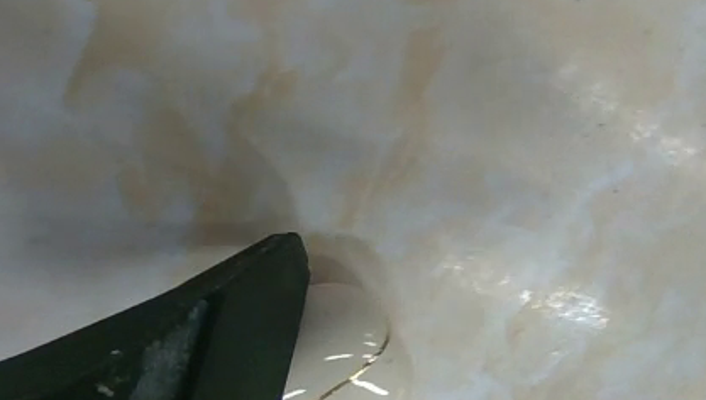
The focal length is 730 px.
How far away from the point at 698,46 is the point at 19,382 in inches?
6.15

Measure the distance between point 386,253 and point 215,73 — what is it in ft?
0.195

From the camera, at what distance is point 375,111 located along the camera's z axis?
153 mm

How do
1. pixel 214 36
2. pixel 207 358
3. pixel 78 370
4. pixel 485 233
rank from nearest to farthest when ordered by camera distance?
pixel 78 370, pixel 207 358, pixel 214 36, pixel 485 233

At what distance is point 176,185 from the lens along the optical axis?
0.149 m

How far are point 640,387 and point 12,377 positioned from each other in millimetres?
208

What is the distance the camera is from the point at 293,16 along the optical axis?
0.137 m

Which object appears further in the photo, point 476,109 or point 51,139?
point 476,109

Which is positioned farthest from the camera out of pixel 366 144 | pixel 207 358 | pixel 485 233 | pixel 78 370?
pixel 485 233

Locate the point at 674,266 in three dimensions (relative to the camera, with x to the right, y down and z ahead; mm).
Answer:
(99, 21, 212)

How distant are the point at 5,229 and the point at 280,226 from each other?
4.8 centimetres

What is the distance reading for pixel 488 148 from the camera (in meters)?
0.166

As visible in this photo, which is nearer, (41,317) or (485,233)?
(41,317)

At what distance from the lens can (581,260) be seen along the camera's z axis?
197 mm

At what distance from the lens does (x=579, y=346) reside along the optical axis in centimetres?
21.8

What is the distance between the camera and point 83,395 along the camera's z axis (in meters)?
0.085

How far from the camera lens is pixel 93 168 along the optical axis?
5.62 inches

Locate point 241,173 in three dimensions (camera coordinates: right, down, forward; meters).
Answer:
(-0.021, -0.005, 0.152)

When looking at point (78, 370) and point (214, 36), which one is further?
point (214, 36)

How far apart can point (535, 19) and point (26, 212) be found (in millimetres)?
104

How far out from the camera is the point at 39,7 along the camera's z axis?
125mm

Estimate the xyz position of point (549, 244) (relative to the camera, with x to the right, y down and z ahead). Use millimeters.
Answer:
(52, 12, 190)

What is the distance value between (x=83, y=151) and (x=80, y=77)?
1.4cm
